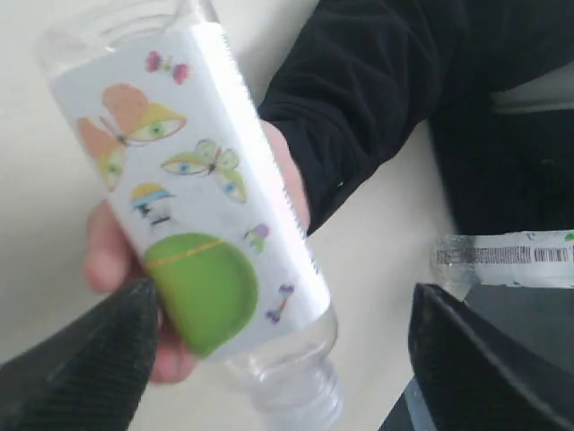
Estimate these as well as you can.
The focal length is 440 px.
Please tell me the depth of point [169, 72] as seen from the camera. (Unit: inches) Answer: 5 inches, roughly.
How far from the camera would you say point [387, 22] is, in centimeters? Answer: About 36 centimeters from the camera.
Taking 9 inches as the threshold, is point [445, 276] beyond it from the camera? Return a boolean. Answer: true
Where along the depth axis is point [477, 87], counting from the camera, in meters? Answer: About 0.50 meters from the camera.
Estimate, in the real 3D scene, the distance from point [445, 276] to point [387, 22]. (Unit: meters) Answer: Estimated: 0.35 meters.
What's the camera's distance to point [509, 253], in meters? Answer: I'd say 0.51 meters.
